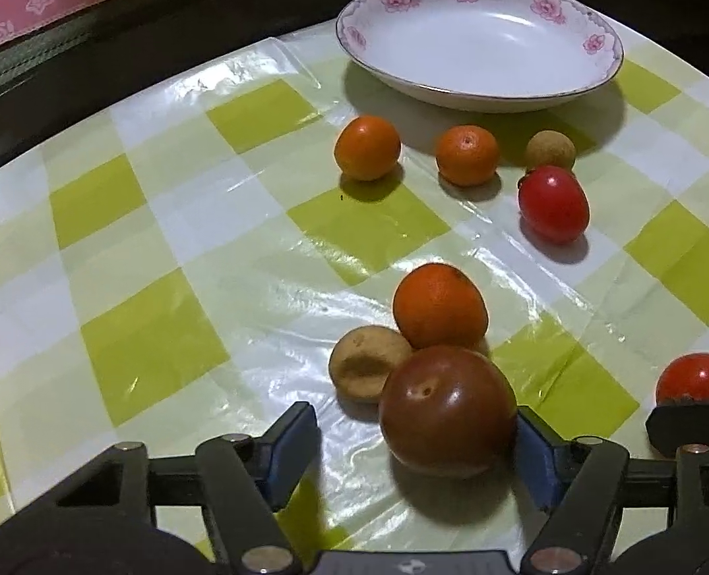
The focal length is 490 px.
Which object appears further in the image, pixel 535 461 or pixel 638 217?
pixel 638 217

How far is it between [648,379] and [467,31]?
270mm

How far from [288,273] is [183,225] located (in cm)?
6.6

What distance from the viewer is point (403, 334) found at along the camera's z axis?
0.170 m

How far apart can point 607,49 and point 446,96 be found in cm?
12.9

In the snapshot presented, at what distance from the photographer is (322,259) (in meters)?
0.214

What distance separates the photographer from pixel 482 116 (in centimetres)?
26.5

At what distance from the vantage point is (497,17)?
32.1 centimetres

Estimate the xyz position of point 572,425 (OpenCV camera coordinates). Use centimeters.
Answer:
(7.7, 5.0, 15.9)

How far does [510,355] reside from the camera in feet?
0.585

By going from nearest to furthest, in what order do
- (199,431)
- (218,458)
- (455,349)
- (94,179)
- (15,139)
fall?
(218,458)
(455,349)
(199,431)
(94,179)
(15,139)

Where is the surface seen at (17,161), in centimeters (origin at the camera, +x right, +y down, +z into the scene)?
(-24.1, -8.9, 28.0)

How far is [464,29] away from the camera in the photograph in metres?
0.317

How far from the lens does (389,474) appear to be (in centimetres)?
15.6

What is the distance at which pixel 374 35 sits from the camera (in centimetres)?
30.2

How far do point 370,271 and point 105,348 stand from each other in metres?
0.121

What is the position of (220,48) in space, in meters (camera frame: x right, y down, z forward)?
(-0.102, -0.175, 0.323)

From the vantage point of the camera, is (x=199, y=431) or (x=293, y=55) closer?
(x=199, y=431)

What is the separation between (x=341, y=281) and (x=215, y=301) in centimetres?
5.5

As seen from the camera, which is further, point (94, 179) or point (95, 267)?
point (94, 179)

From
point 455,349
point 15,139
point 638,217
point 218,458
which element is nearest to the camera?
point 218,458

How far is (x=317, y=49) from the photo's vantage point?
0.317 m

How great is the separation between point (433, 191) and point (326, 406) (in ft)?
0.389
